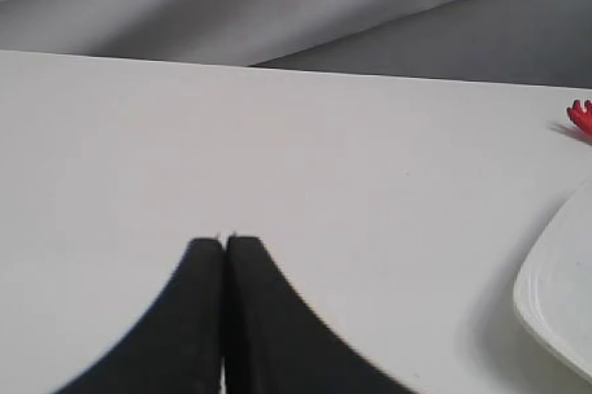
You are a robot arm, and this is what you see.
I need to move sideways to line up with the plate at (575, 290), and the move is 21.2 cm right.
The approach-axis offset between the TCP and the plate is 23.0 cm.
